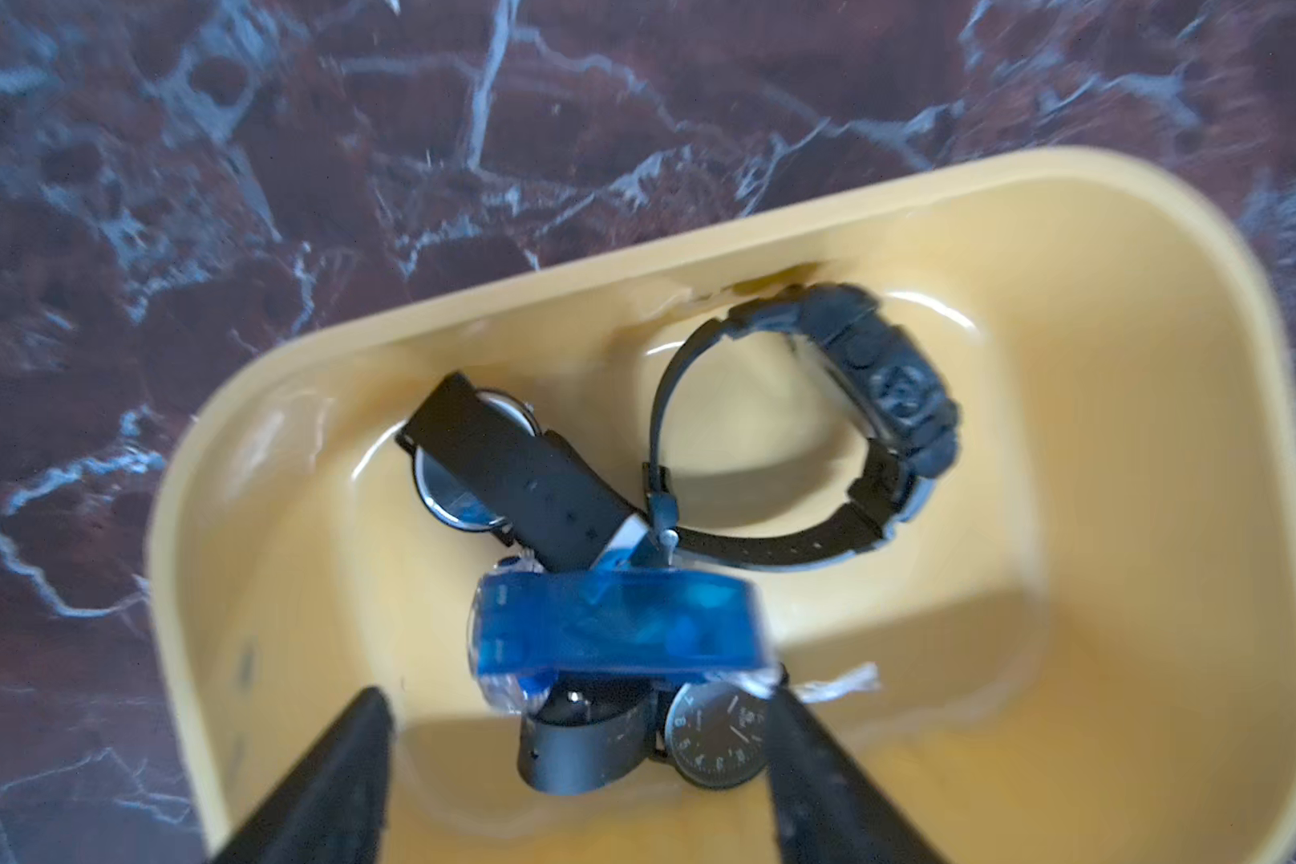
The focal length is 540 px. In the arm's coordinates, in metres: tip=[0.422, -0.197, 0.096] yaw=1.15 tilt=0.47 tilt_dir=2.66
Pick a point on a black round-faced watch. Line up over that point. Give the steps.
Black round-faced watch: pixel (876, 365)
Going straight down, the gripper lands at: (579, 644)
Gap right in the picture: about 0.069 m
Gap up in the picture: about 0.061 m
Picture right, in the arm's axes = (cos(yaw), sin(yaw)) = (cos(1.15), sin(1.15)) = (0.408, 0.913)
Picture up, in the arm's axes = (-sin(yaw), cos(yaw)) = (-0.913, 0.408)
Move = gap right * picture right + gap up * picture up = 0.069 * (0.408, 0.913) + 0.061 * (-0.913, 0.408) = (-0.028, 0.088) m
Goal = tip + move = (0.422, -0.197) + (-0.028, 0.088) = (0.394, -0.109) m
Distance to move = sqrt((-0.028)^2 + 0.088^2) = 0.092 m
Lined up before the move (within 0.02 m)? 0.092 >= 0.02, so no
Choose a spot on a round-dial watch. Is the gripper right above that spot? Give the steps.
Round-dial watch: pixel (716, 720)
Going straight down, the gripper lands at: (579, 644)
Gap right in the picture: about 0.042 m
Gap up in the picture: about -0.038 m
Picture right, in the arm's axes = (cos(yaw), sin(yaw)) = (cos(1.15), sin(1.15)) = (0.408, 0.913)
Picture up, in the arm's axes = (-sin(yaw), cos(yaw)) = (-0.913, 0.408)
Move = gap right * picture right + gap up * picture up = 0.042 * (0.408, 0.913) + (-0.038) * (-0.913, 0.408) = (0.052, 0.023) m
Goal = tip + move = (0.422, -0.197) + (0.052, 0.023) = (0.474, -0.174) m
Distance to move = sqrt(0.052^2 + 0.023^2) = 0.057 m
Lined up (within 0.02 m)? 0.057 >= 0.02, so no
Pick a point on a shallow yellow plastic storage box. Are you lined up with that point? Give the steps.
Shallow yellow plastic storage box: pixel (1091, 619)
Going straight down, the gripper lands at: (579, 644)
Gap right in the picture: about 0.154 m
Gap up in the picture: about -0.008 m (measured parallel to the ground, though from here the point appears above the landing spot)
Picture right, in the arm's axes = (cos(yaw), sin(yaw)) = (cos(1.15), sin(1.15)) = (0.408, 0.913)
Picture up, in the arm's axes = (-sin(yaw), cos(yaw)) = (-0.913, 0.408)
Move = gap right * picture right + gap up * picture up = 0.154 * (0.408, 0.913) + (-0.008) * (-0.913, 0.408) = (0.070, 0.137) m
Goal = tip + move = (0.422, -0.197) + (0.070, 0.137) = (0.492, -0.060) m
Distance to move = sqrt(0.070^2 + 0.137^2) = 0.154 m
Lined up (within 0.02 m)? 0.154 >= 0.02, so no
